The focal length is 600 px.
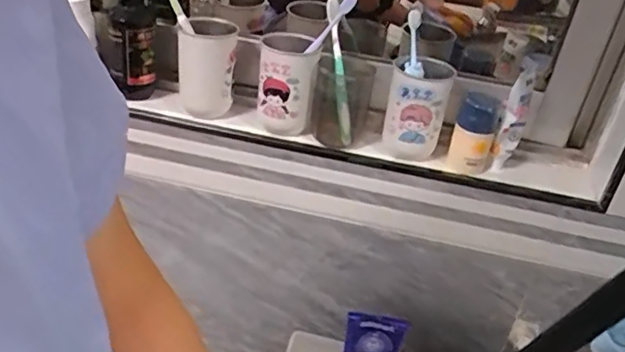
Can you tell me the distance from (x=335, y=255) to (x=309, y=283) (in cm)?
6.8

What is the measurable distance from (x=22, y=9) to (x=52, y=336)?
0.144m

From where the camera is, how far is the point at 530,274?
817mm

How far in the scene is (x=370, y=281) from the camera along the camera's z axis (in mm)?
869

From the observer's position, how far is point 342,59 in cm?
79.0

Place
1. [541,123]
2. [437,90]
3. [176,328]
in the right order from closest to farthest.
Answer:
[176,328], [437,90], [541,123]

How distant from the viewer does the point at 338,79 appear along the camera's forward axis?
77.7cm

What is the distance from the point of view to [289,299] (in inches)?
36.20

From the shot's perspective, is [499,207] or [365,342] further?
[499,207]

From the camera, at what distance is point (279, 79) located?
74.9 centimetres

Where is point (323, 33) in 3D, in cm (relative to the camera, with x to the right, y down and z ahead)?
(1.5, -18.7, 78.3)

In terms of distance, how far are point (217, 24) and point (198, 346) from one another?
50.9 cm

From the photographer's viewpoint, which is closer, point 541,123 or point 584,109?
point 584,109

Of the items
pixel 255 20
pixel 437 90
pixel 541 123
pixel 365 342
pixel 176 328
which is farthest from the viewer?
pixel 541 123

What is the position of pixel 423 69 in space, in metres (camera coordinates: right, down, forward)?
(0.147, -0.141, 0.791)

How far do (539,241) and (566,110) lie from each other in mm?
259

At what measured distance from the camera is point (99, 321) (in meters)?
0.308

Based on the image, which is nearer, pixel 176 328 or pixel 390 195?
pixel 176 328

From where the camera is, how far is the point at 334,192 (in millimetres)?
818

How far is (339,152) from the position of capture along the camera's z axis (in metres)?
0.795

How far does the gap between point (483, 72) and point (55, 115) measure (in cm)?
73.2

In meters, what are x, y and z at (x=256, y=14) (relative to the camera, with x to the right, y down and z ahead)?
(-0.085, -0.243, 0.901)

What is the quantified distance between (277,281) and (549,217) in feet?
1.318
